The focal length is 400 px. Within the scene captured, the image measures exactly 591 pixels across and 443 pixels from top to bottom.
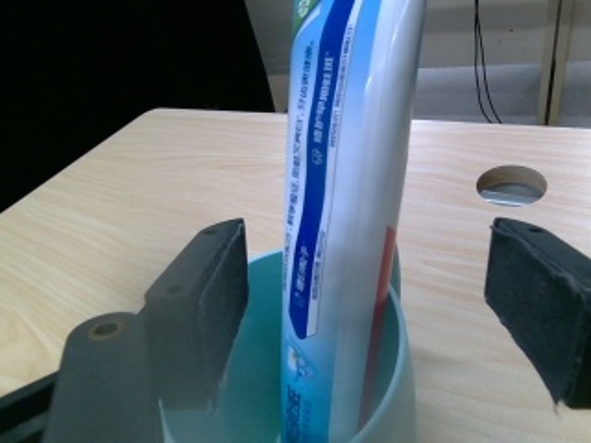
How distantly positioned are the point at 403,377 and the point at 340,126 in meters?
0.076

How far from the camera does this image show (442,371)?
0.690 feet

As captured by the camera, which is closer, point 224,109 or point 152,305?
point 152,305

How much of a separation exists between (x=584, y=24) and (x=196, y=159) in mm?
1248

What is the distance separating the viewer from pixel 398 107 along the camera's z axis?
0.345 feet

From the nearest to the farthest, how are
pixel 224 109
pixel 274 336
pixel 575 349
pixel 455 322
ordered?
pixel 575 349
pixel 274 336
pixel 455 322
pixel 224 109

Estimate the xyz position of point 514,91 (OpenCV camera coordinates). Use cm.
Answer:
(78.7, -47.0, 137.2)

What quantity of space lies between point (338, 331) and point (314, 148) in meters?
0.056

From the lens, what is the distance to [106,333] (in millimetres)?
66

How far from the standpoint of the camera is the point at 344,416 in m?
0.131

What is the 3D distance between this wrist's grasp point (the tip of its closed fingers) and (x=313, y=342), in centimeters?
4.0

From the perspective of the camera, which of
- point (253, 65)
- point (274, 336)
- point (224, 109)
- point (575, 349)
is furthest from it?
point (224, 109)

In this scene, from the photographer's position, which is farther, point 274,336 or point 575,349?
point 274,336

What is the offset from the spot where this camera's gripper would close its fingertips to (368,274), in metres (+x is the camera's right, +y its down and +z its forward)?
(0.003, 0.009, 0.007)

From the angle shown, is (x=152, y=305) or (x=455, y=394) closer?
(x=152, y=305)

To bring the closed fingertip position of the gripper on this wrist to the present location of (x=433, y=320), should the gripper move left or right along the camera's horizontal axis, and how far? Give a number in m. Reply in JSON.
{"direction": "right", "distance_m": 0.064}

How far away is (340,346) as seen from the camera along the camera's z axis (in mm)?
125

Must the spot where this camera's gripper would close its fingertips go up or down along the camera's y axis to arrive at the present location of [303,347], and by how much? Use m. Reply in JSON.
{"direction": "down", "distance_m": 0.035}

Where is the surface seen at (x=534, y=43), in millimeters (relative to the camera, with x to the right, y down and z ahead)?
(758, -566, 1200)

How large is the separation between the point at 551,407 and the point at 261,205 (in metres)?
0.266

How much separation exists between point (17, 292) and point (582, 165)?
49.4 centimetres

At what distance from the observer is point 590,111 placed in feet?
4.355

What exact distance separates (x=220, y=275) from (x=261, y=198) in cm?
30.0

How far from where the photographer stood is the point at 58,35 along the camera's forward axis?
4.291 feet

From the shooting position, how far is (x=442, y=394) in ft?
0.662

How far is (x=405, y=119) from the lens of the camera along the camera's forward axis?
0.353ft

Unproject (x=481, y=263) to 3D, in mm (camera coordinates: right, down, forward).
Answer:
(121, 27, 252)
